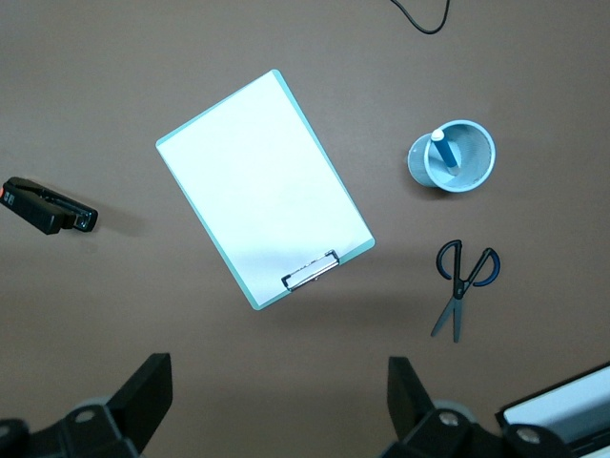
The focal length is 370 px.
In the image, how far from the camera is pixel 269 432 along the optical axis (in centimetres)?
61.4

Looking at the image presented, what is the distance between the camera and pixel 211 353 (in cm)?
60.5

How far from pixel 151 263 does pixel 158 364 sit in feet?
1.627

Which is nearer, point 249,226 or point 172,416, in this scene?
point 249,226

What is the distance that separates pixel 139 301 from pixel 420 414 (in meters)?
0.580

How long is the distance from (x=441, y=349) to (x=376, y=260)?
181mm

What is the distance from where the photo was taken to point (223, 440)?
61.9cm

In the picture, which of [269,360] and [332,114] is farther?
[269,360]

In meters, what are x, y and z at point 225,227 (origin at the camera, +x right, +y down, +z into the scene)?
(-0.129, -0.005, 0.580)

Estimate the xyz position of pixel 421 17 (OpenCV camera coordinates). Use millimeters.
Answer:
(169, -313, 538)

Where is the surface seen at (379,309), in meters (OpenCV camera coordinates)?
(0.115, 0.125, 0.586)

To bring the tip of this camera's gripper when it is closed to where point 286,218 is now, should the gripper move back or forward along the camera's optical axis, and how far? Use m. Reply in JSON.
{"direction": "forward", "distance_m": 0.411}

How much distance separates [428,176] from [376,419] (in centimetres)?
40.4

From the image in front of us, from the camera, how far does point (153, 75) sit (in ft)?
1.841

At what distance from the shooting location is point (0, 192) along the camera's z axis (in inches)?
21.21

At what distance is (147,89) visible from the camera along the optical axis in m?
0.564

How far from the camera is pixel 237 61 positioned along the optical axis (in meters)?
0.555

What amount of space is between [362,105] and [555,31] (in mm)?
297

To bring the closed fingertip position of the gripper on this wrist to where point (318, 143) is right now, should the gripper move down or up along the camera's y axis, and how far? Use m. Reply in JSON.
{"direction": "up", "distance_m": 0.192}

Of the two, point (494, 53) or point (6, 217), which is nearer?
point (494, 53)

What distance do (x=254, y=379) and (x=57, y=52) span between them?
60.0cm

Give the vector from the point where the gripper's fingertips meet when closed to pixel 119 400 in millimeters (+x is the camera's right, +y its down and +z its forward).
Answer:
(-48, -6, -49)

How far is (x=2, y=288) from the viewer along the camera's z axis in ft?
1.990

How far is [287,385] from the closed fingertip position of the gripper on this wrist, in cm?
48.3

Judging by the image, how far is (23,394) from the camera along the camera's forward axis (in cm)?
62.5
